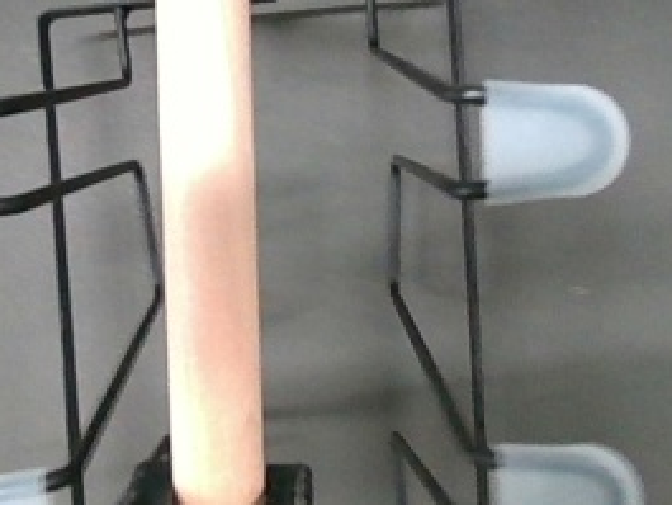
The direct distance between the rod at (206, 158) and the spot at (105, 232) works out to 22 centimetres.
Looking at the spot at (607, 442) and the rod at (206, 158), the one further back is the spot at (607, 442).
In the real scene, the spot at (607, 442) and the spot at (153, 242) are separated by 17 centimetres, point to point.
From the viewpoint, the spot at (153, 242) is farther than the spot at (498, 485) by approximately 17 centimetres.
